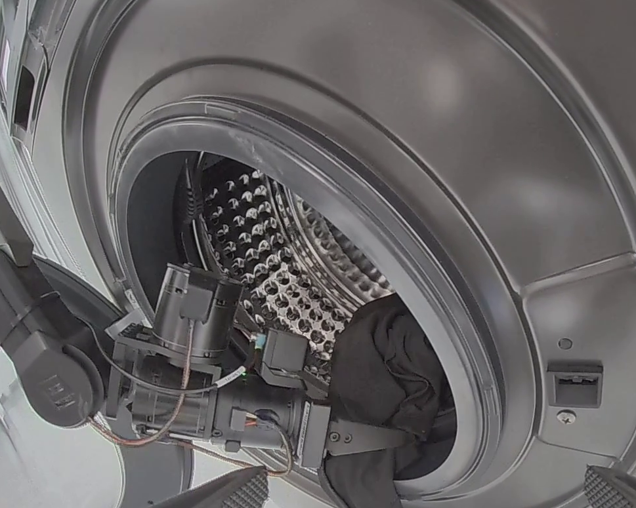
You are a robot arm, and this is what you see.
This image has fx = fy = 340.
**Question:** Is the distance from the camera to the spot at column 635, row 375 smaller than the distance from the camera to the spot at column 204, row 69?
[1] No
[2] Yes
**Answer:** 2

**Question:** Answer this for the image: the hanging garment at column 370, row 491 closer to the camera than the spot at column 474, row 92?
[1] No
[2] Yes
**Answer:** 1

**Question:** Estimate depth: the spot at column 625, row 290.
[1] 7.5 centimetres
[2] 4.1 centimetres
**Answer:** 1

